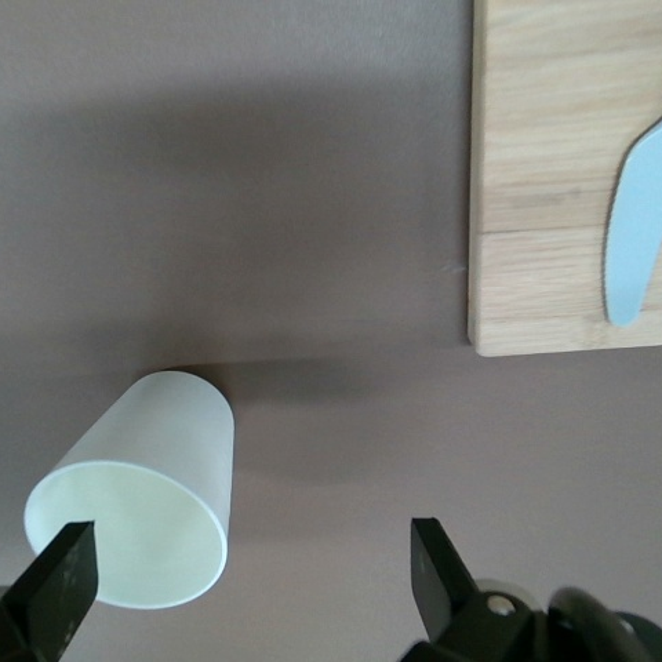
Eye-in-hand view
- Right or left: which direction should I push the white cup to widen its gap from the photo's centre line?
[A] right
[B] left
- B
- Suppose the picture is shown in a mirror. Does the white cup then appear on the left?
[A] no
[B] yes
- A
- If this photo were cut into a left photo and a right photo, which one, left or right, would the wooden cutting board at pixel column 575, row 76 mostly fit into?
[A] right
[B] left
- A
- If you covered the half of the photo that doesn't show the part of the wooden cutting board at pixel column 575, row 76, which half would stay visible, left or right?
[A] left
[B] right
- B
